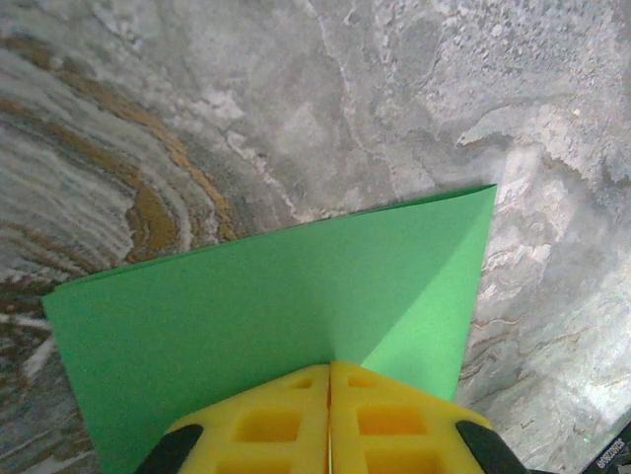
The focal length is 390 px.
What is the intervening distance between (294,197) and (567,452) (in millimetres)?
308

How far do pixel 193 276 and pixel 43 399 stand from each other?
0.093 ft

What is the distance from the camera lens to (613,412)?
305 millimetres

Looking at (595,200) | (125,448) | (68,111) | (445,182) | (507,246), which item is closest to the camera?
(68,111)

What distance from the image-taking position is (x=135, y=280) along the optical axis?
0.192ft

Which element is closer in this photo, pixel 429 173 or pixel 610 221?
pixel 429 173

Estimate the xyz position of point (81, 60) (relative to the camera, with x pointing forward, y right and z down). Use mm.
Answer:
(46, -29, -21)

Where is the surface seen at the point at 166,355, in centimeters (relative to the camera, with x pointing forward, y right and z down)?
(6.6, -2.6, 2.0)

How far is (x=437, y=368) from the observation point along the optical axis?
4.66 inches

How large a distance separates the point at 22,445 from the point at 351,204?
0.067 meters

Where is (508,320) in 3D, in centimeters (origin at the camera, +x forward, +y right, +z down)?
(13.7, 6.7, 3.0)

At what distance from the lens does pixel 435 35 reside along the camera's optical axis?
74mm

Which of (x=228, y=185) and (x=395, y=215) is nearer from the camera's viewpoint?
(x=228, y=185)

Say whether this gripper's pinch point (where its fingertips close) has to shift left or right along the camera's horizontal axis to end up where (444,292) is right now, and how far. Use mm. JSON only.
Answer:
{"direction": "right", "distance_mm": 32}

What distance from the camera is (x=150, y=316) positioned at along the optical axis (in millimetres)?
62

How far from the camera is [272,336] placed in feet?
0.253

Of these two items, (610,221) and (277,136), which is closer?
(277,136)

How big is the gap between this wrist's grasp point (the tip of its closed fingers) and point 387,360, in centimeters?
1.9

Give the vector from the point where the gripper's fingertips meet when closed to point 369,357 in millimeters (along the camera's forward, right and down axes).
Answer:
(4, 11, -5)

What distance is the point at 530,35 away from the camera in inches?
3.53

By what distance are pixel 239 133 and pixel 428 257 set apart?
5.6 cm

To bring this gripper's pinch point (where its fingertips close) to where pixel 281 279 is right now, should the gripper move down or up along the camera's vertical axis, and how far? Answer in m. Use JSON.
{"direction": "up", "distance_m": 0.027}

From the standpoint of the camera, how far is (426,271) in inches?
3.80

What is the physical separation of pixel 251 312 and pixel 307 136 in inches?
1.32

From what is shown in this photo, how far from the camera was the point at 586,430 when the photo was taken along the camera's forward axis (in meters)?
0.274

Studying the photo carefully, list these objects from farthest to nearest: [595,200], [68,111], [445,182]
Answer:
1. [595,200]
2. [445,182]
3. [68,111]
